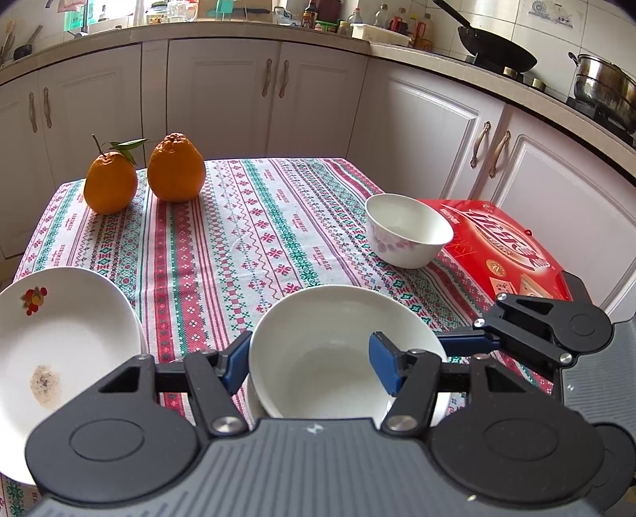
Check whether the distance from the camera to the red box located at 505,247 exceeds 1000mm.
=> no
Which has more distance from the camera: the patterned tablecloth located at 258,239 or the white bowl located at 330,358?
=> The patterned tablecloth sits farther back.
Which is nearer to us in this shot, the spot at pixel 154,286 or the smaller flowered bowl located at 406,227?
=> the spot at pixel 154,286
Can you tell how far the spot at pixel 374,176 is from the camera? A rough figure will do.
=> That's 1140mm.
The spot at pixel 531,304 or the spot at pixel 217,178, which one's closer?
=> The spot at pixel 531,304 is in front.
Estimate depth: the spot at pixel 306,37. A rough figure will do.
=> About 791mm from the camera.
